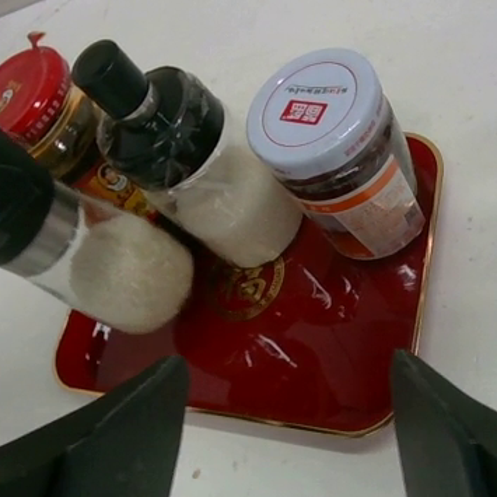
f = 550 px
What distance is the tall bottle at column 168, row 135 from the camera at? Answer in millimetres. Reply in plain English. The z-distance from the camera to the tall bottle at column 168, row 135 is 244 mm.
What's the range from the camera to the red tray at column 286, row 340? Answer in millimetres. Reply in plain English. The depth of the red tray at column 286, row 340 is 305 mm.
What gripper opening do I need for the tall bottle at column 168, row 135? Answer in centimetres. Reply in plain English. The physical width of the tall bottle at column 168, row 135 comes out to 5.4 cm.
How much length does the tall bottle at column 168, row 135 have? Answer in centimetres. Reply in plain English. At its longest, the tall bottle at column 168, row 135 measures roughly 14.4 cm.
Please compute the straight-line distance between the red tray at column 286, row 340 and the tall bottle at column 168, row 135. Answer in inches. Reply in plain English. Straight-line distance, the red tray at column 286, row 340 to the tall bottle at column 168, row 135: 4.9 in.
